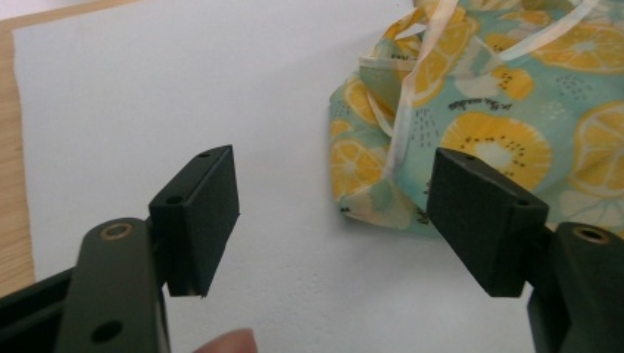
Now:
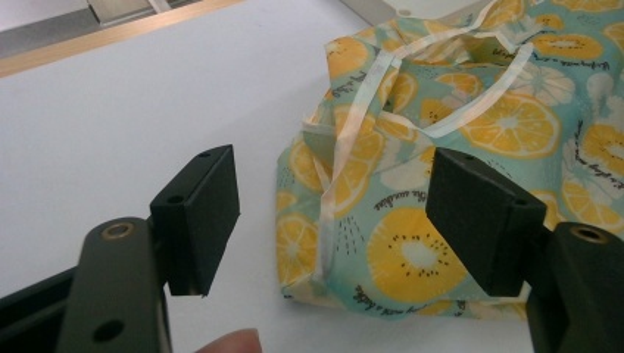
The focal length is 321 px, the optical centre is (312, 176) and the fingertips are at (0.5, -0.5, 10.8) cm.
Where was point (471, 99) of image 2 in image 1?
[542, 28]
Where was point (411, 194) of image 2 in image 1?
[483, 102]
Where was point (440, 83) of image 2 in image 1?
[505, 19]
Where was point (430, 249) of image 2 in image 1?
[505, 149]
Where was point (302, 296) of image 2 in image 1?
[360, 209]
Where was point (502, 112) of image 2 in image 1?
[577, 38]
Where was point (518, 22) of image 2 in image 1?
out of view
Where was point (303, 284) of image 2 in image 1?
[363, 196]
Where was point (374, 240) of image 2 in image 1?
[448, 137]
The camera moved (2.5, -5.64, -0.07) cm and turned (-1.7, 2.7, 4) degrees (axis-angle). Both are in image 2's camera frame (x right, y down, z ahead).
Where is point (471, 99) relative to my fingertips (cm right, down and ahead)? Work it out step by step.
Same point in image 1: (542, 28)
Lens distortion: small
Without the rotation = (542, 28) rotated by (1.7, -2.7, -4) degrees = (512, 6)
Parallax in y = 6 − 99 = -93 px
Pixels from centre = 6 − 176 = -170 px
Depth = (focal length × move down − pixels from centre × move ahead) / parallax = (321 × (-5.64) − (-170) × (-0.07)) / (-93) = (-1810.44 − 11.9) / (-93) = -1822.34 / (-93) = 19.6 cm
Right of the camera = (x − centre x) × depth / focal length = (471 − 312) × 19.6 / 321 = 9.7 cm
Down from the camera = (y − centre y) × depth / focal length = (99 − 176) × 19.6 / 321 = -4.7 cm
Offset = (right, down, depth) − fingertips = (9.7, -4.7, 19.6) − (0.5, -0.5, 10.8) = (9.2, -4.2, 8.8) cm
Between the fingers? no
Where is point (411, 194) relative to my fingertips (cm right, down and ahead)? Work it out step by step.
Same point in image 1: (483, 102)
Lens distortion: small
Without the rotation = (483, 102) rotated by (1.7, -2.7, -4) degrees = (460, 83)
Parallax in y = 83 − 194 = -111 px
Pixels from centre = 83 − 176 = -93 px
Depth = (focal length × move down − pixels from centre × move ahead) / parallax = (321 × (-5.64) − (-93) × (-0.07)) / (-111) = (-1810.44 − 6.51) / (-111) = -1816.95 / (-111) = 16.4 cm
Right of the camera = (x − centre x) × depth / focal length = (411 − 312) × 16.4 / 321 = 5.1 cm
Down from the camera = (y − centre y) × depth / focal length = (194 − 176) × 16.4 / 321 = 0.9 cm
Offset = (right, down, depth) − fingertips = (5.1, 0.9, 16.4) − (0.5, -0.5, 10.8) = (4.6, 1.4, 5.6) cm
Between the fingers? no
